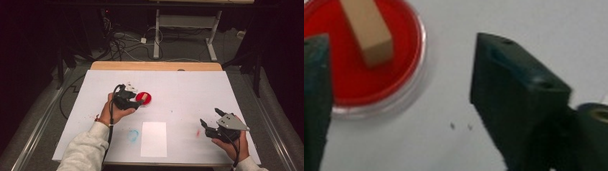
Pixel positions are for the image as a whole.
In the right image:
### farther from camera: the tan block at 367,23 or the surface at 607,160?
The tan block at 367,23.

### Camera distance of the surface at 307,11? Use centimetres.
Around 17.9 centimetres.

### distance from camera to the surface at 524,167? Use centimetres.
Around 8.7 centimetres.

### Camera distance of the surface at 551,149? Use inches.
Around 3.4 inches.

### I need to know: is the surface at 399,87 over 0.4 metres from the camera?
No.

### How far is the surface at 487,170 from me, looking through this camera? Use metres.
Around 0.175 metres.

